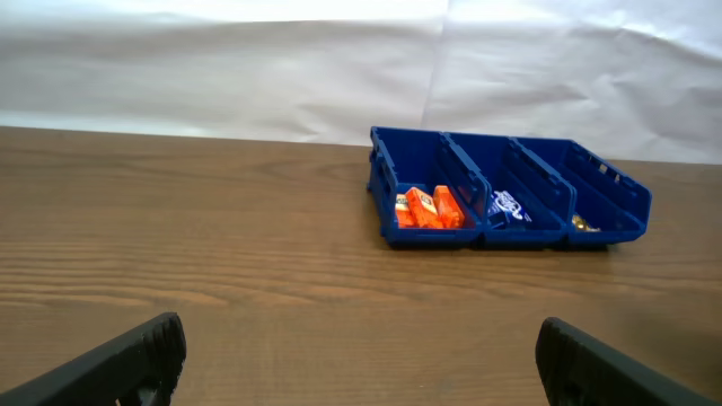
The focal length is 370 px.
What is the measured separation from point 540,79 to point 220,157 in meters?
0.533

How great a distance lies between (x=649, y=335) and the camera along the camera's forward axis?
0.329 metres

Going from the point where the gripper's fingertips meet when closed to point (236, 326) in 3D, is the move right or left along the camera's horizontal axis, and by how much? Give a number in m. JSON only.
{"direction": "left", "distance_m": 0.093}

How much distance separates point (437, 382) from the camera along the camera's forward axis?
0.265 m

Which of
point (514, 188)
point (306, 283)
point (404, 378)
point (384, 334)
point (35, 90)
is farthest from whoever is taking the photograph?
point (35, 90)

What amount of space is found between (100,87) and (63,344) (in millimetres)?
432

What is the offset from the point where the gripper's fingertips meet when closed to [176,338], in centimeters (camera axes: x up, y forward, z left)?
(0.0, 0.0, 4.8)

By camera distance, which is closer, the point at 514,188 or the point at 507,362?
the point at 507,362

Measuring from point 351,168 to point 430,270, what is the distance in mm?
229

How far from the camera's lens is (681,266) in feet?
1.417

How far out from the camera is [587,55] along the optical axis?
0.598 meters

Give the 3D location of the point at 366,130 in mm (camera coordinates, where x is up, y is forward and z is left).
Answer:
(125, 618, -19)

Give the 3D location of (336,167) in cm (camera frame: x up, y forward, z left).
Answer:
(5.5, 54.6, 2.7)

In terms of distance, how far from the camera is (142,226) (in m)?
0.379

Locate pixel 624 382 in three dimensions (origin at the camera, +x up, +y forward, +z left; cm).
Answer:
(-3.2, 6.4, -4.8)

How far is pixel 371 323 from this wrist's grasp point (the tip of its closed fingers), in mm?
219

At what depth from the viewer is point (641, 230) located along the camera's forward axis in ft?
1.310

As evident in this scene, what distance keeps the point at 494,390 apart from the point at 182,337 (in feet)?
0.797

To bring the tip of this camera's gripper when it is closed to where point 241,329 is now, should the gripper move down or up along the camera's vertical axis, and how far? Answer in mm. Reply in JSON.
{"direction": "down", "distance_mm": 63}

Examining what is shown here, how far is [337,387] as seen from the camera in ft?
0.834

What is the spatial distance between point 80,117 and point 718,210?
3.325 ft

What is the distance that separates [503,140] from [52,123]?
671 mm

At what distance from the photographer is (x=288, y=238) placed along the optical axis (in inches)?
15.30

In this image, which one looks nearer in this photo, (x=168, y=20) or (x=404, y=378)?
(x=404, y=378)

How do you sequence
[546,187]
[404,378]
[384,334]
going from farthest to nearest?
[546,187] → [384,334] → [404,378]

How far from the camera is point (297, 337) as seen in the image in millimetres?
285

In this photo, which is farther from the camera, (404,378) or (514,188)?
(514,188)
